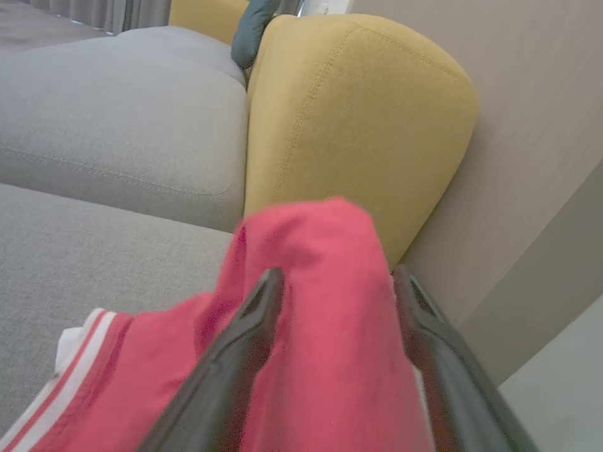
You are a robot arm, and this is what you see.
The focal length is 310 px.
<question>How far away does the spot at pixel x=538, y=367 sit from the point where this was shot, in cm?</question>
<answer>52.2 cm</answer>
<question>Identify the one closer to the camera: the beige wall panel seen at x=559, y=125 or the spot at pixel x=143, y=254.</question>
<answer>the spot at pixel x=143, y=254</answer>
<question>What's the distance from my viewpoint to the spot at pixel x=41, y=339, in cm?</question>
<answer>21.0 cm</answer>
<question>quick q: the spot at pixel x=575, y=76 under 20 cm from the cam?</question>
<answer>no</answer>
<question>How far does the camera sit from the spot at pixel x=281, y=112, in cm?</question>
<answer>49.7 cm</answer>
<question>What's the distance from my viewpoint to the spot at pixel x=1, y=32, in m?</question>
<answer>2.015 m</answer>
